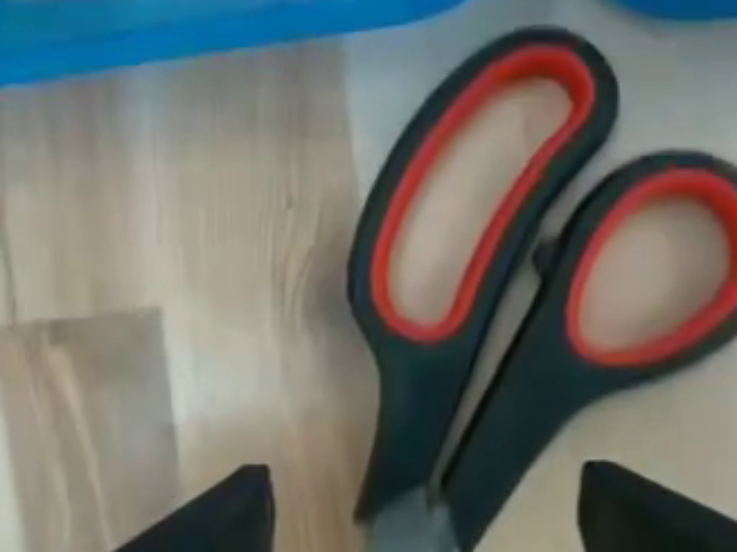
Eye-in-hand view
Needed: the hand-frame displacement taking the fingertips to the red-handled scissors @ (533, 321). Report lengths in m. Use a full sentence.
To land the fingertips on the red-handled scissors @ (533, 321), translate the gripper 0.024 meters right, 0.015 meters up and 0.042 meters forward.
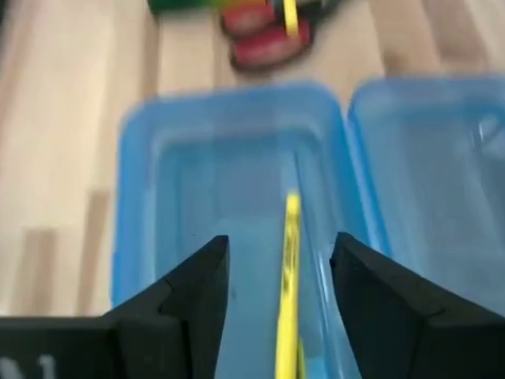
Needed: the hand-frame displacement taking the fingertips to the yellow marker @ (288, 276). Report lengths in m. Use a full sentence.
To land the fingertips on the yellow marker @ (288, 276), translate the gripper 0.013 meters right, 0.064 meters down and 0.077 meters forward.
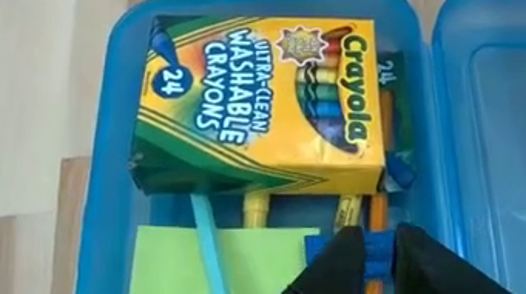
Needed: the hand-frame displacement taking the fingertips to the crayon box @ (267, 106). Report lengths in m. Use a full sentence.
To land the fingertips on the crayon box @ (267, 106), translate the gripper 0.036 meters left, 0.008 meters up and 0.090 meters forward.
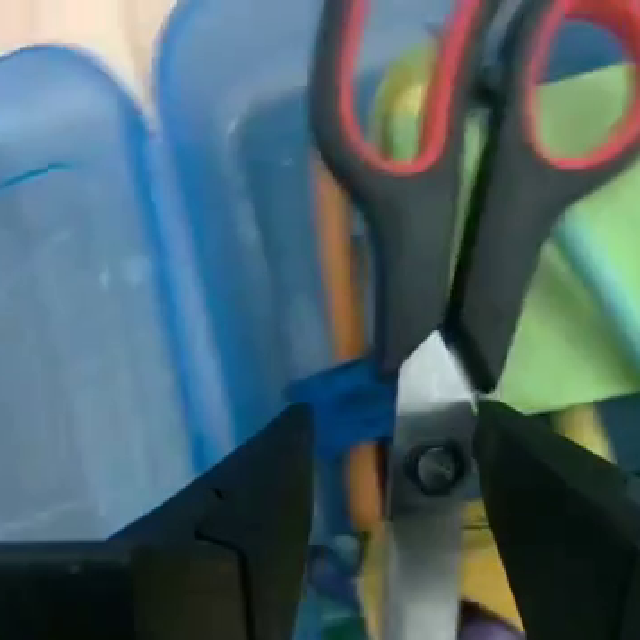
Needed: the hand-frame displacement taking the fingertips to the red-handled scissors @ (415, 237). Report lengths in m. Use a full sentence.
To land the fingertips on the red-handled scissors @ (415, 237), translate the gripper 0.004 meters right, 0.034 meters up and 0.012 meters forward.
